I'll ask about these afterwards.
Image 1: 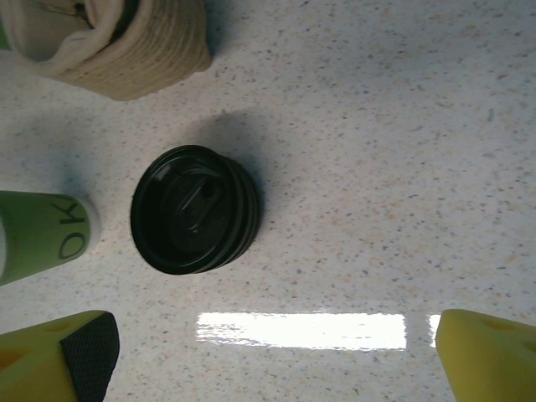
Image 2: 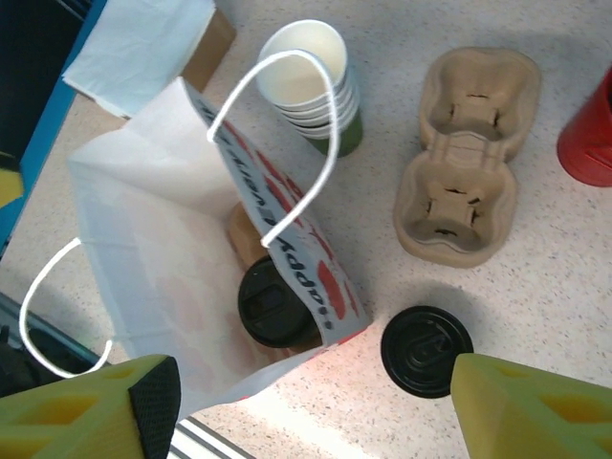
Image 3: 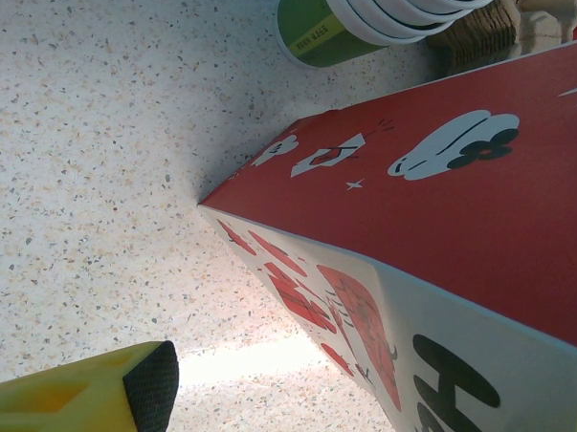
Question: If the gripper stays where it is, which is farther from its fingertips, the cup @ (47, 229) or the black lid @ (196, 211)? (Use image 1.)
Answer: The cup.

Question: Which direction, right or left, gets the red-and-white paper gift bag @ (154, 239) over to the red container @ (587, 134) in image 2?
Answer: Right.

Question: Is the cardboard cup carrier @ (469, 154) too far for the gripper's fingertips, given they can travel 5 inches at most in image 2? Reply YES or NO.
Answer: YES.

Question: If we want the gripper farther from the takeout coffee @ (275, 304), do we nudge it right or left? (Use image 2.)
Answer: Right.

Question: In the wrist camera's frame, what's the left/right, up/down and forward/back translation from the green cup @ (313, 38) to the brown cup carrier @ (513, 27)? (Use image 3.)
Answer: Right by 6 inches; up by 1 inch; forward by 1 inch.

